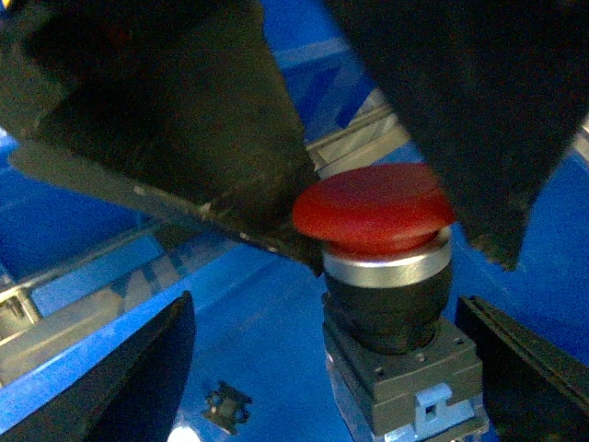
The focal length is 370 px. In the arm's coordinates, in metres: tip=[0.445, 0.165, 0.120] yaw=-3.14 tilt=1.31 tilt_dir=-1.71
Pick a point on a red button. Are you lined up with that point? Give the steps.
Red button: pixel (378, 206)
Going straight down, the gripper lands at: (323, 307)
Gap right in the picture ≈ -0.015 m (as if seen from straight overhead; perspective puts the point's pixel right of the landing spot)
Gap up in the picture ≈ -0.006 m (as if seen from straight overhead; perspective puts the point's pixel above the landing spot)
Picture right, in the arm's axes = (cos(yaw), sin(yaw)) = (cos(-3.14), sin(-3.14)) = (-1.000, -0.002)
Picture up, in the arm's axes = (-sin(yaw), cos(yaw)) = (0.002, -1.000)
Move = gap right * picture right + gap up * picture up = -0.015 * (-1.000, -0.002) + (-0.006) * (0.002, -1.000) = (0.015, 0.006) m
Goal = tip + move = (0.445, 0.165) + (0.015, 0.006) = (0.460, 0.171) m
Length of the move = sqrt(0.015^2 + 0.006^2) = 0.016 m
Lined up (within 0.02 m)? 0.016 < 0.02, so yes
